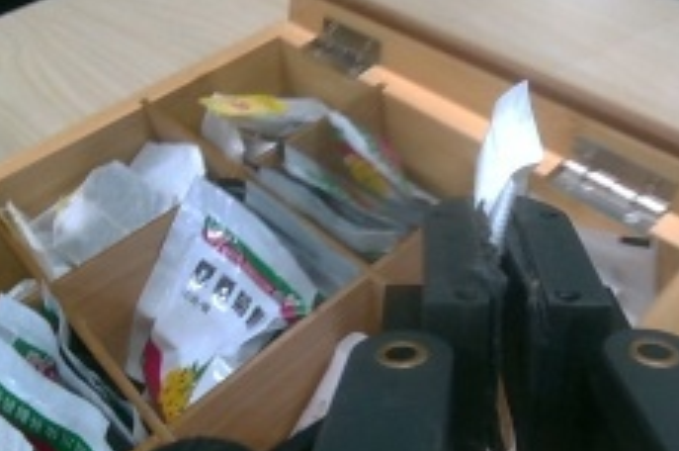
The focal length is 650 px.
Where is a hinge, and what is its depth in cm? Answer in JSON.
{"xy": [597, 176], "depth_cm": 21.6}
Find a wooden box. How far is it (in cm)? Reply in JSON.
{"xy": [484, 19], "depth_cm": 24.8}
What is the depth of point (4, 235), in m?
0.24
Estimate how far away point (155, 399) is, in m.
0.20
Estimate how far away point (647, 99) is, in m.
0.21
